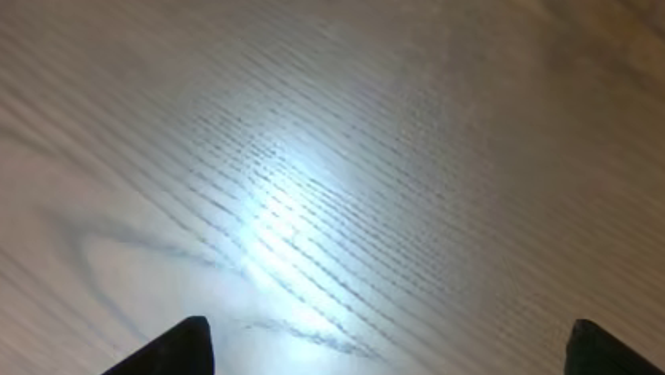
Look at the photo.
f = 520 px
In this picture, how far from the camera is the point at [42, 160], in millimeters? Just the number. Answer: 288
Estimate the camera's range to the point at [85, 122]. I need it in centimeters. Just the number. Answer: 27.5
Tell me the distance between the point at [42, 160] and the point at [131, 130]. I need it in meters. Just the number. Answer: 0.057
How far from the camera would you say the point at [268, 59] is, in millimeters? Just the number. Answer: 240
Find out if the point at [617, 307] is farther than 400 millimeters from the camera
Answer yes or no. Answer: no
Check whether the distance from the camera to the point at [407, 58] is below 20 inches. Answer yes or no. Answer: yes
